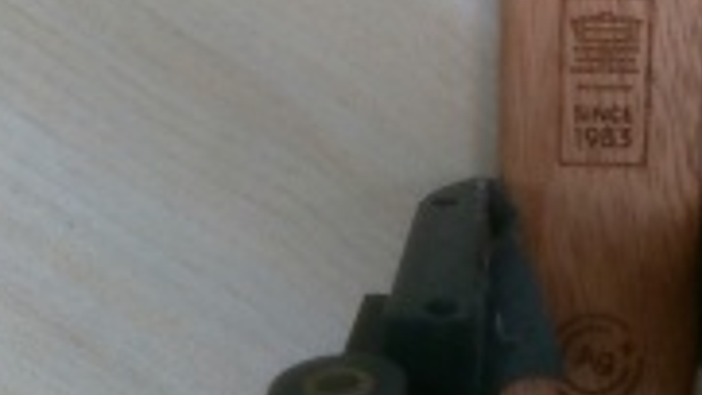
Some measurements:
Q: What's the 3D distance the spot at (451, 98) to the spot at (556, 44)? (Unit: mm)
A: 28 mm
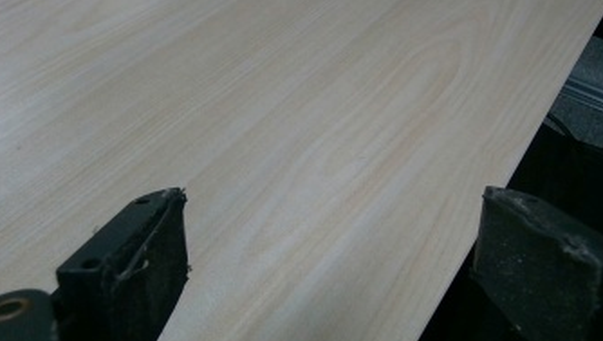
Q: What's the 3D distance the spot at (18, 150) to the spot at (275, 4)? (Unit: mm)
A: 164 mm
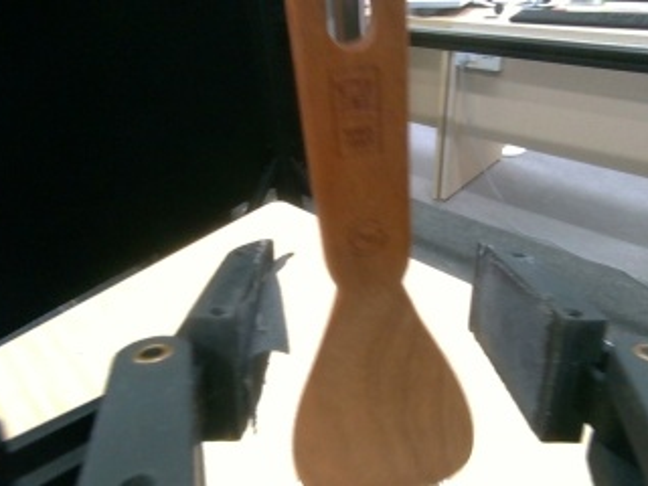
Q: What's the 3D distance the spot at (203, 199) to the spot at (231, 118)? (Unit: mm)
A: 277 mm
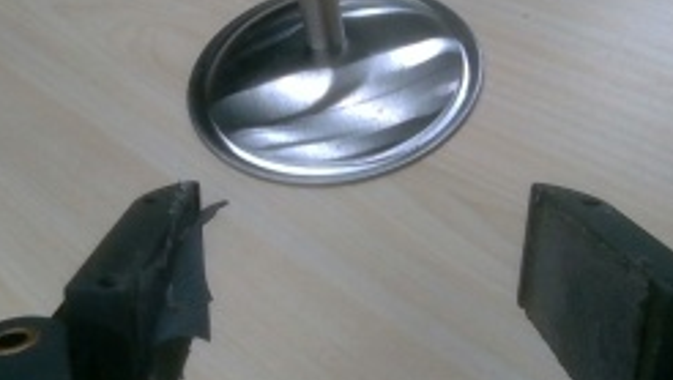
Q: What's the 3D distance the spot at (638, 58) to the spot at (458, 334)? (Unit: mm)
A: 165 mm
